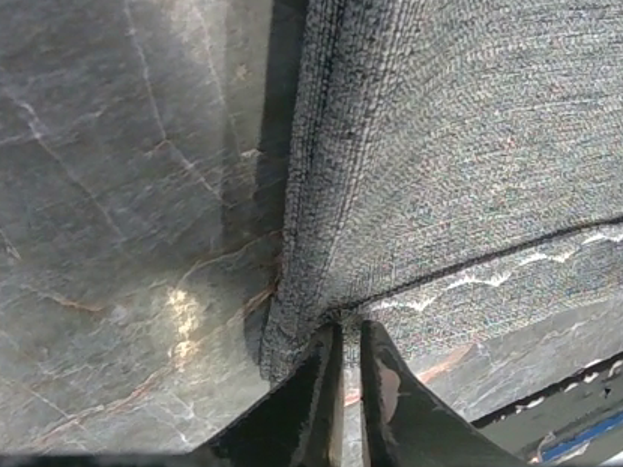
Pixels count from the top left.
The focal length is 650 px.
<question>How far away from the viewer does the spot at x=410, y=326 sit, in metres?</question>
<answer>It's roughly 0.159 m from the lens.</answer>
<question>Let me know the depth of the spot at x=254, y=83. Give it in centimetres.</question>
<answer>Roughly 10.6 cm from the viewpoint.</answer>
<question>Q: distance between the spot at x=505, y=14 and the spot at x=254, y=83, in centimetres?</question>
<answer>They're about 4.8 cm apart.</answer>
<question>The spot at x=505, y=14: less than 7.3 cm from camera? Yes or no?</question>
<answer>no</answer>
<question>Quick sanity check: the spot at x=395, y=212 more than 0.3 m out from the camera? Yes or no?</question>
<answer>no</answer>
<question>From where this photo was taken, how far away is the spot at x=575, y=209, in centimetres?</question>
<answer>Somewhere near 16.8 cm.</answer>
